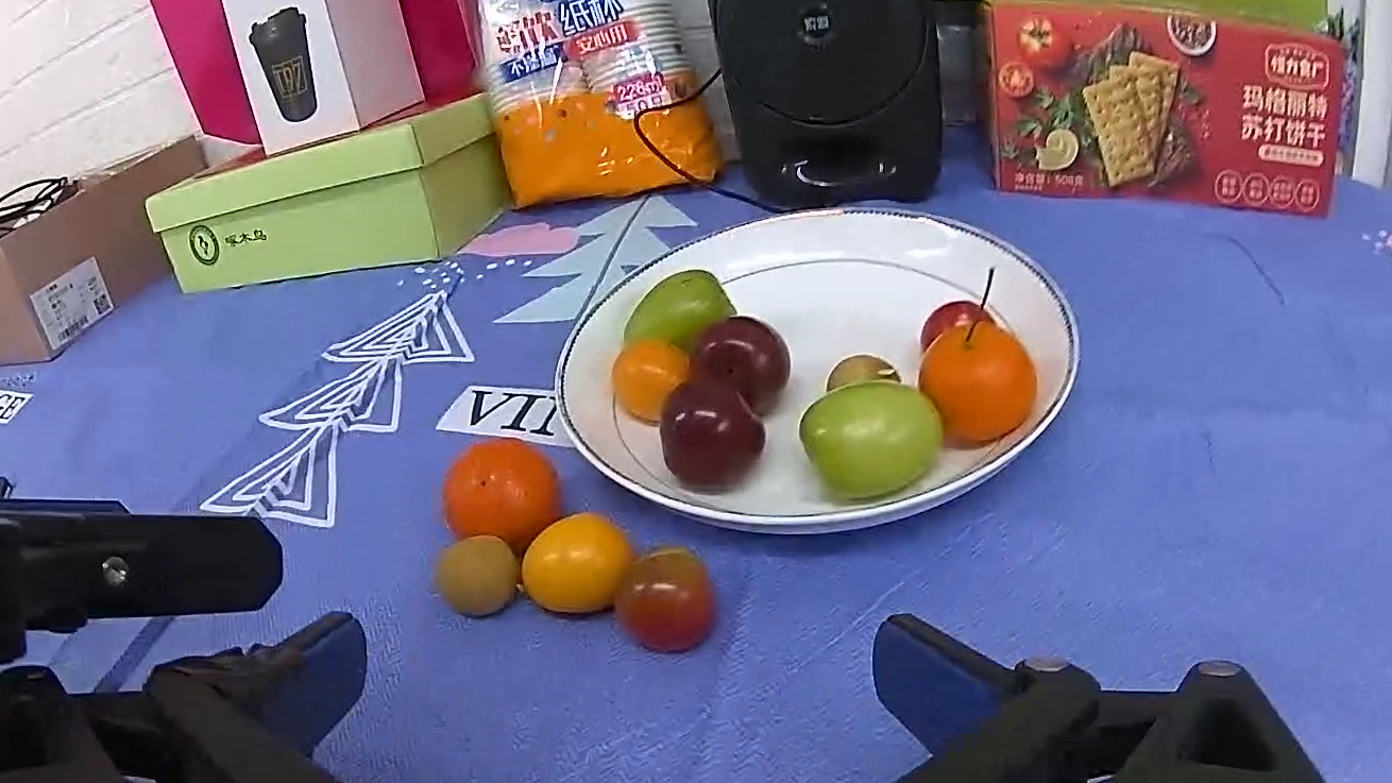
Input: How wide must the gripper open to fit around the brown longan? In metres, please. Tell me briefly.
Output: Around 0.027 m, I'd say.
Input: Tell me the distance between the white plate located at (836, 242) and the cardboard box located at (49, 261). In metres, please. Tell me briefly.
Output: About 0.620 m apart.
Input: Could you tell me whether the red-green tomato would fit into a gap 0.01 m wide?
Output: No.
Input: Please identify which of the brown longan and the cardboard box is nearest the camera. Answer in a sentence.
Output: The closer one is the brown longan.
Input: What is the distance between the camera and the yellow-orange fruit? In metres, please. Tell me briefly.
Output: About 0.228 m.
